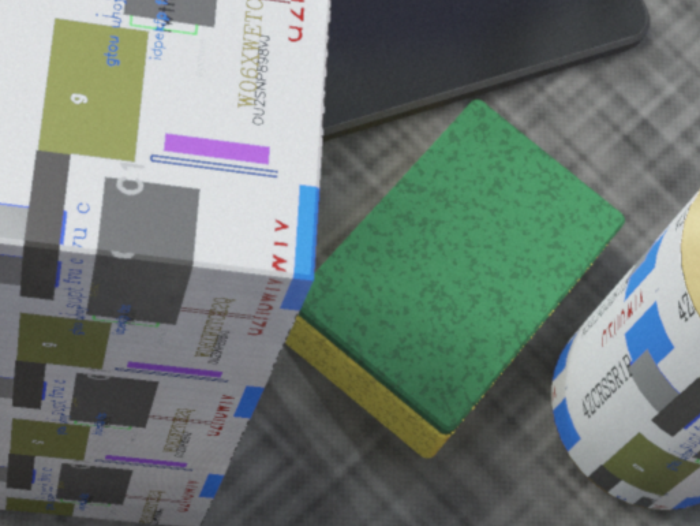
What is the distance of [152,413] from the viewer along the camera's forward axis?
1.423ft

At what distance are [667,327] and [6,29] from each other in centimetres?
19.6

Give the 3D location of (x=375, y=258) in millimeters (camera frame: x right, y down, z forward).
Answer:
(8, -1, 539)

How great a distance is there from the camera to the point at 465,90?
1.950 ft

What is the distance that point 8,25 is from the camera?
362mm

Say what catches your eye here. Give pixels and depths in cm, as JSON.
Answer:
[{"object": "sponge", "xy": [450, 276], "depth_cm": 54.1}]

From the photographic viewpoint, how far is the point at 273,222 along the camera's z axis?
35.7 centimetres

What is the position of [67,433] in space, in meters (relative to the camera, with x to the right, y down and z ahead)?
(-0.070, 0.042, 0.452)

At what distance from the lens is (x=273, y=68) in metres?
0.370

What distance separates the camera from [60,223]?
13.71 inches

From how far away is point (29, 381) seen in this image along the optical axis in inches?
16.43

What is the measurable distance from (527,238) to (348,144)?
0.072 meters

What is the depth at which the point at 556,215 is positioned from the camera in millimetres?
556

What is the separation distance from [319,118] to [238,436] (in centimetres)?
10.9
